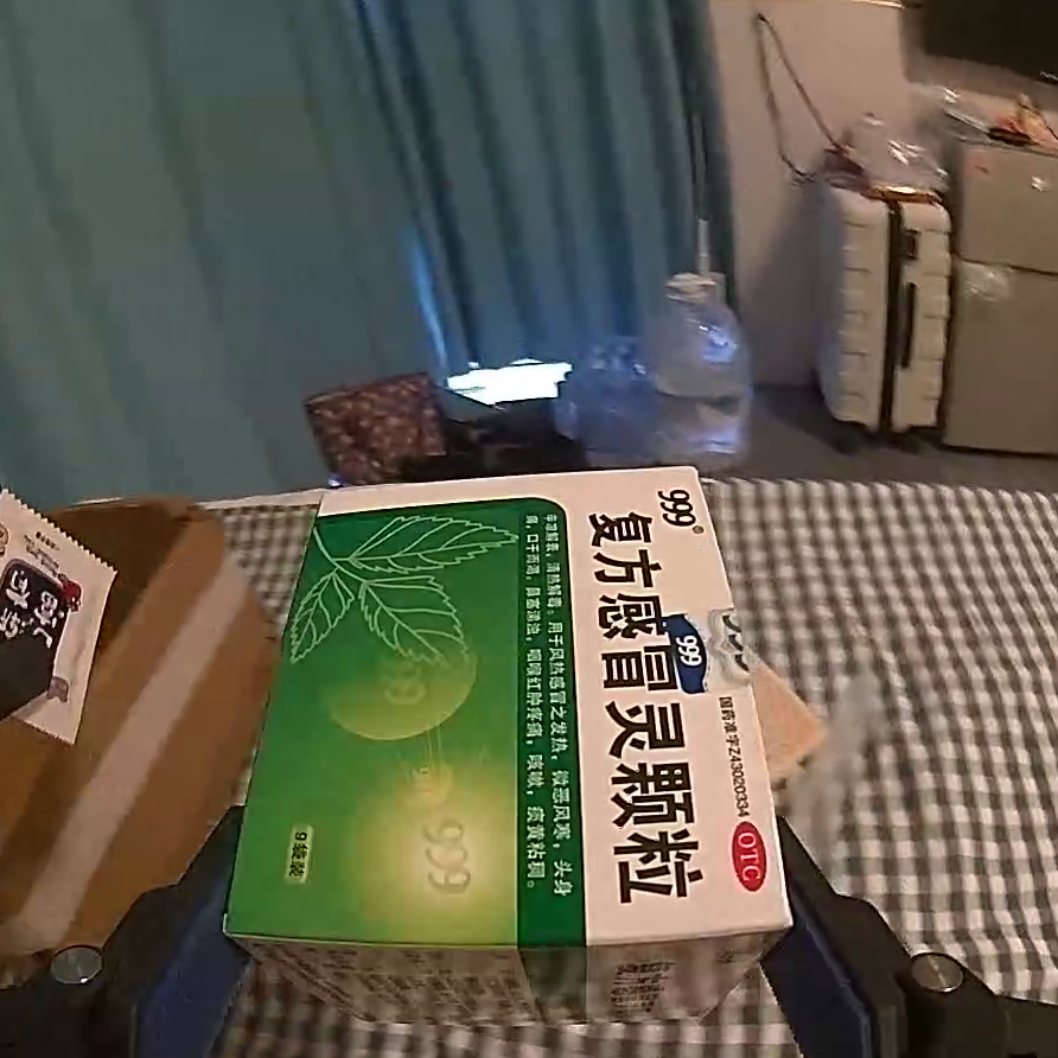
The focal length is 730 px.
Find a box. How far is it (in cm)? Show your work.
Position in the image: (511, 795)
Opposite edges: (255, 767), (759, 736)
Span in the image = √((759 - 255)² + (767 - 736)²) = 505 px
True span ≈ 7.2 cm
Distance from the camera = focal length · true span / span in the image = 730 · 7.2 / 505 = 10.4 cm
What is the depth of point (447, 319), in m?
2.02
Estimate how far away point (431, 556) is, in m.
0.12
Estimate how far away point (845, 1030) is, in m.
0.07
